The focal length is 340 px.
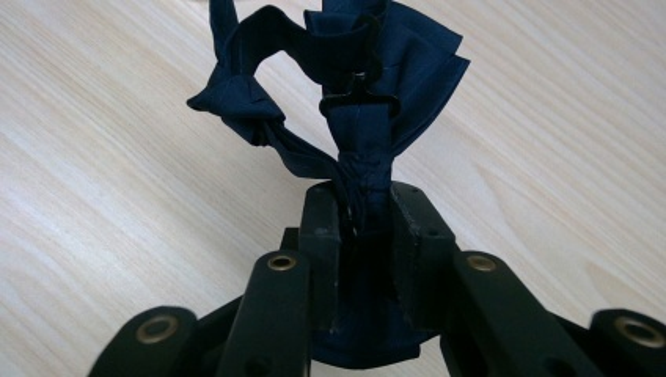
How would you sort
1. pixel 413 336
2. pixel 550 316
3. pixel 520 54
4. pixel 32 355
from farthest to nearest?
pixel 520 54
pixel 32 355
pixel 413 336
pixel 550 316

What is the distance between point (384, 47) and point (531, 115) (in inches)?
6.23

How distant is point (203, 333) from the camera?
62mm

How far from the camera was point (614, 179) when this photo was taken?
216 mm

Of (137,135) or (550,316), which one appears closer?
(550,316)

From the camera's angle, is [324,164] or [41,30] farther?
[41,30]

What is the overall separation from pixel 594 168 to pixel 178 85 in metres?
0.257

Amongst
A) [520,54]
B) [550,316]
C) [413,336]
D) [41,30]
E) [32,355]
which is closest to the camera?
[550,316]

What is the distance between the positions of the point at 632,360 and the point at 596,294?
188 mm

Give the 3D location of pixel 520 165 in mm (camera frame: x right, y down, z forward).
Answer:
(115, -14, 208)

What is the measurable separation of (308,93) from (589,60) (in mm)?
196

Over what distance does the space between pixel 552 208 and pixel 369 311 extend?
0.557ft

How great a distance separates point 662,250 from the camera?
211mm

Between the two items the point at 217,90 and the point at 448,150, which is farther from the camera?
the point at 448,150

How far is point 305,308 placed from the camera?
5.8 centimetres

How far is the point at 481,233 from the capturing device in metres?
0.196

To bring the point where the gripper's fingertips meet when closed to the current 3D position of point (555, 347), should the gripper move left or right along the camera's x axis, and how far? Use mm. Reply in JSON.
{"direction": "right", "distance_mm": 24}

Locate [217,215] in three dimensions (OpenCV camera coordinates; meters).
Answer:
(-0.059, 0.014, 0.176)

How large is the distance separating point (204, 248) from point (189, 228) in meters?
0.013

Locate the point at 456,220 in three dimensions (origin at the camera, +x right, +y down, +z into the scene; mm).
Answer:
(71, 19, 195)

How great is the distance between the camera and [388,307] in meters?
0.091

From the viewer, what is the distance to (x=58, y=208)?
0.545ft

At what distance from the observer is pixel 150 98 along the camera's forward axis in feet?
0.602

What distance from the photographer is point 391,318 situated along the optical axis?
0.091 metres

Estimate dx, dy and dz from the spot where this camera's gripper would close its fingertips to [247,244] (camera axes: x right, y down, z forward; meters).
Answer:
(-0.053, 0.022, 0.064)

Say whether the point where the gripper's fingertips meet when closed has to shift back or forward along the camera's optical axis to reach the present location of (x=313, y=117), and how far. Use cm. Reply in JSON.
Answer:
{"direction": "forward", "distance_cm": 8.3}

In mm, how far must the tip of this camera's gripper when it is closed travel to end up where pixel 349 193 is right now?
21
